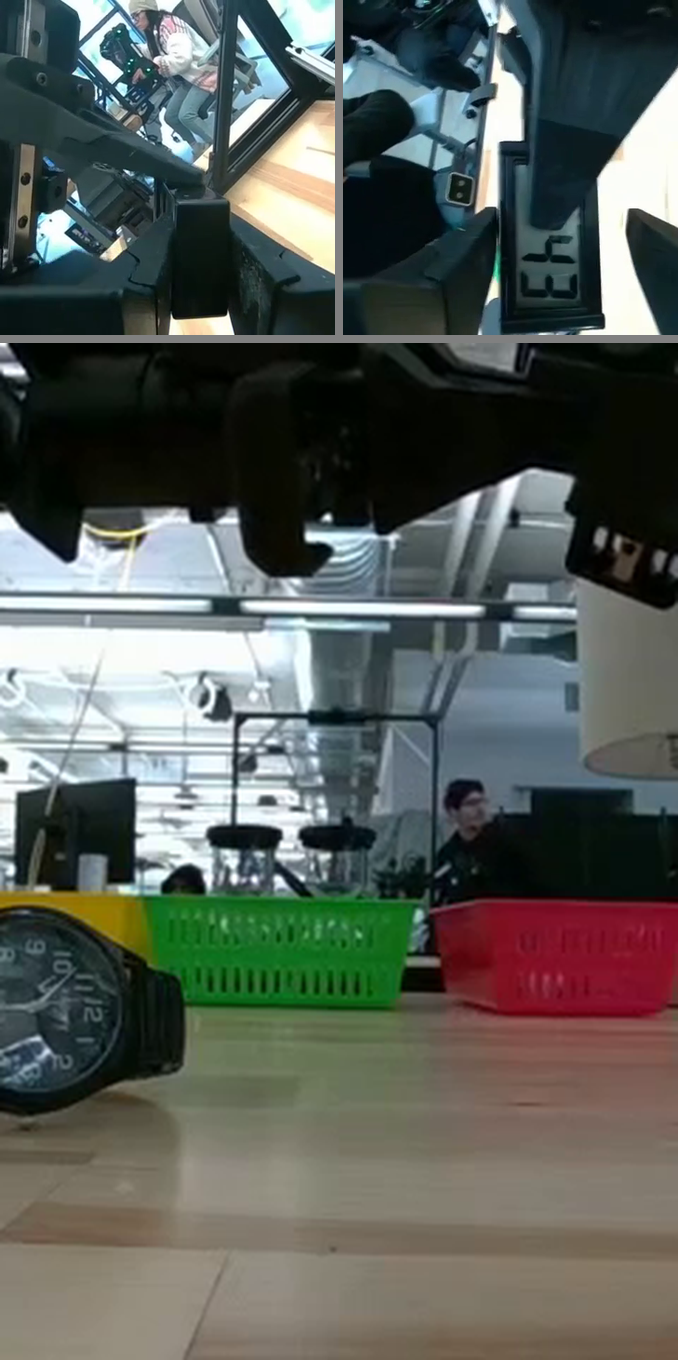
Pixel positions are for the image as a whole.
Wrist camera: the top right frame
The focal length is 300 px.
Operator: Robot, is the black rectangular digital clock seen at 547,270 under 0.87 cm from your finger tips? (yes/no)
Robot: no
